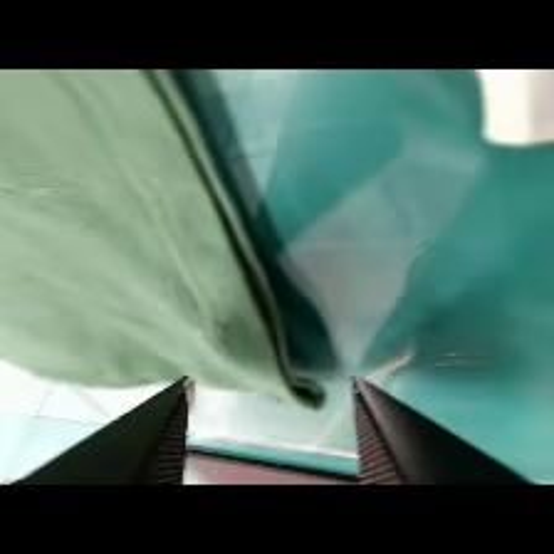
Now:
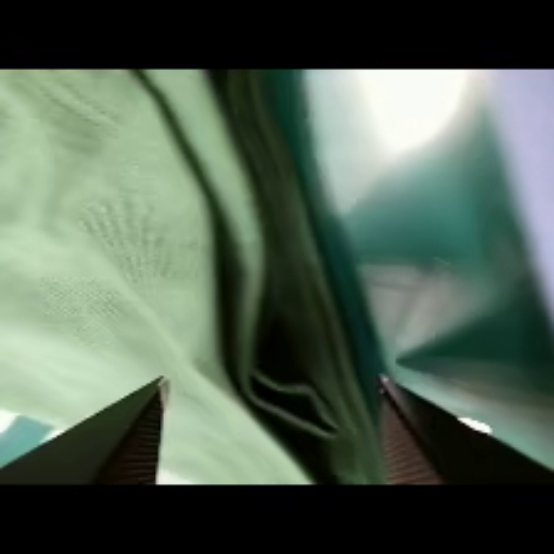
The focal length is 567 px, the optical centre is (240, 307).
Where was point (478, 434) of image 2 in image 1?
on the gripper
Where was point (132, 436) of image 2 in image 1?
on the gripper
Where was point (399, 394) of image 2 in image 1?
on the gripper
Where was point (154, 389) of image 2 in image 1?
on the gripper
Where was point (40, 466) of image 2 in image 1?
on the gripper
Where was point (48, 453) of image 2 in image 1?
on the gripper
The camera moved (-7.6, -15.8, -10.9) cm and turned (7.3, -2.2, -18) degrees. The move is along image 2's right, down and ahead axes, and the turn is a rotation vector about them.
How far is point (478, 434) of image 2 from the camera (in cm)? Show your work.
Same point in image 1: it moves with the camera, so can't triangulate
Estimated depth ≈ 12.3 cm
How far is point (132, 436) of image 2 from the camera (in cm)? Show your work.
Same point in image 1: it moves with the camera, so can't triangulate
Estimated depth ≈ 13.7 cm
